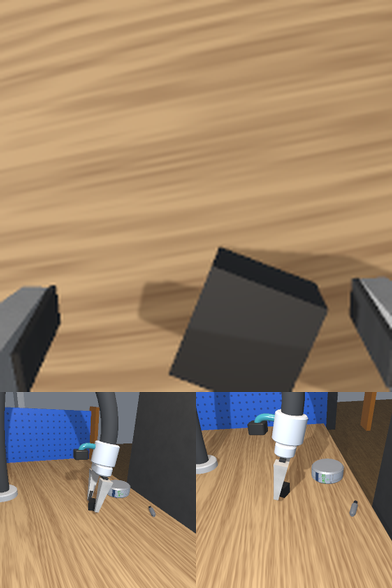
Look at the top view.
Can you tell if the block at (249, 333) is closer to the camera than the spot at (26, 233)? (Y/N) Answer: Y
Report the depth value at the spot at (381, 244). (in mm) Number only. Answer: 148
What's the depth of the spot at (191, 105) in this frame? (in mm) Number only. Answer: 151
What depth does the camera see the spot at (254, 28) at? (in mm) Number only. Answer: 147
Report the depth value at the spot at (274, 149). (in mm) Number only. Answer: 149
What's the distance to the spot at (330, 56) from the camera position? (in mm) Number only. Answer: 146
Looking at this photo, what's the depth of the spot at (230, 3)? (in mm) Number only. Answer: 148
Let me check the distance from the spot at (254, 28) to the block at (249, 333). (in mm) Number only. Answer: 78
